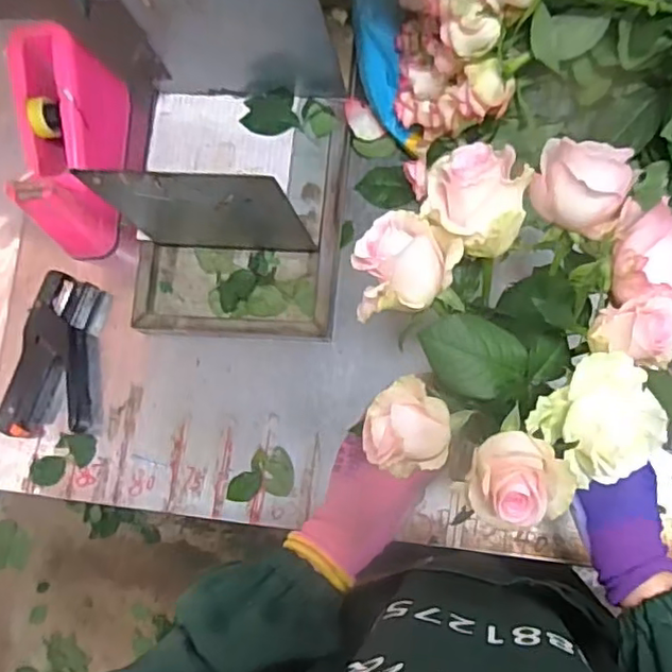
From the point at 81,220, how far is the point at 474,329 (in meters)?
0.46

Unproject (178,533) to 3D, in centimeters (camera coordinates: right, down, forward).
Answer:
(-33.4, 42.8, 141.2)

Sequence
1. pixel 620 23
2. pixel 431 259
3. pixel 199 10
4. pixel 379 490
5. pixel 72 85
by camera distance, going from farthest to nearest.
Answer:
1. pixel 72 85
2. pixel 199 10
3. pixel 620 23
4. pixel 379 490
5. pixel 431 259

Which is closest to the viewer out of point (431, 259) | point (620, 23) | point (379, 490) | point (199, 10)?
point (431, 259)

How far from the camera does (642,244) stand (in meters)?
0.40

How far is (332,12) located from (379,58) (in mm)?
91

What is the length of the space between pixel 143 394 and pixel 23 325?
14.7cm

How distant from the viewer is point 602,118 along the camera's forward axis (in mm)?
632

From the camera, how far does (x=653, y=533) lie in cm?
41.9

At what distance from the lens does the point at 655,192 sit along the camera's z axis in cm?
65.8

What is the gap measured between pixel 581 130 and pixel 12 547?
4.707 ft

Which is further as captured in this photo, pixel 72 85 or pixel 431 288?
pixel 72 85

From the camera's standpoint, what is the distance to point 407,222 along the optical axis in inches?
16.41

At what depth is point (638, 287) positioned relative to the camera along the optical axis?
1.288 feet

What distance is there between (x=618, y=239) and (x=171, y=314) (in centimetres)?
45.4

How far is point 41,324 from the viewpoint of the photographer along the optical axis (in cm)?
72.0

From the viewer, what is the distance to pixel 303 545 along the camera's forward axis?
17.42 inches

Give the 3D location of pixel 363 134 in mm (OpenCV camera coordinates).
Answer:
(33, -211, 725)

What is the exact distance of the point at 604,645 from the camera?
0.41m

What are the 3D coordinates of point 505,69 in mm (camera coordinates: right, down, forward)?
(149, -228, 581)

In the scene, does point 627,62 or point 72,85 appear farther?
point 72,85

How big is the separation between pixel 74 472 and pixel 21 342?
148 millimetres

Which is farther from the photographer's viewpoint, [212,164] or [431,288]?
[212,164]
